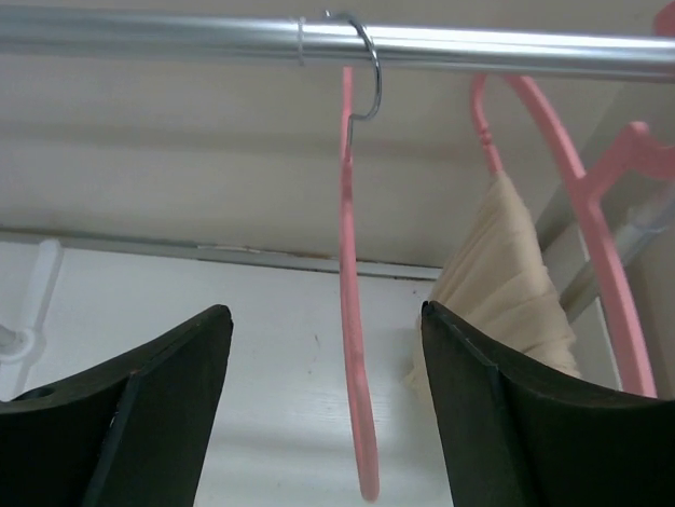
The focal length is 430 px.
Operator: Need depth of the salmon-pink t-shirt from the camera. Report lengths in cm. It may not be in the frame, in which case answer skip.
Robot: skip
Operator: Along the viewing direction, how far away is the shiny metal rail seen at column 155, row 32? Report lengths in cm. It may not be in the frame, in which case answer skip.
Robot: The camera is 18.1 cm from the shiny metal rail seen at column 155, row 32.
Operator: which one closer to camera, the point at column 108, row 356 or the point at column 535, row 440?
Robot: Going with the point at column 535, row 440.
Operator: Depth estimate for the smaller bunched beige garment, please. Report lengths in cm. It may not be in the frame, in which case answer skip.
Robot: Estimated at 35.3 cm.
